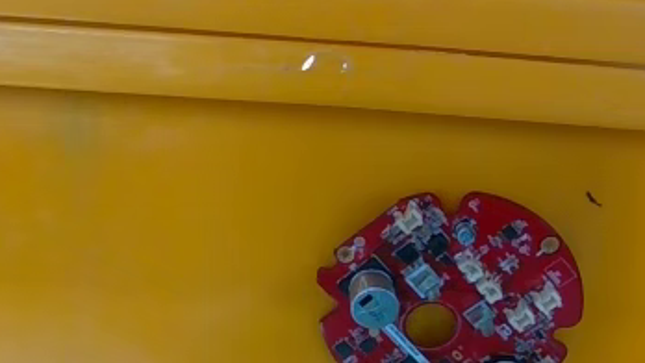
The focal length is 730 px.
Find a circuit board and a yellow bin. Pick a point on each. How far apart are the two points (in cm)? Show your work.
Circuit board: pixel (503, 278), depth ~ 25.2 cm
Yellow bin: pixel (110, 32), depth ~ 17.1 cm
Difference across the image ~ 13.6 cm
Depth difference = 25.2 - 17.1 = 8.1 cm
Straight-line distance = sqrt(difference across the image**2 + depth difference**2) = sqrt(13.6**2 + 8.1**2) = 15.8 cm
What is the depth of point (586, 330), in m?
0.277
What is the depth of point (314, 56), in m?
0.174
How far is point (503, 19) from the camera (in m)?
0.173
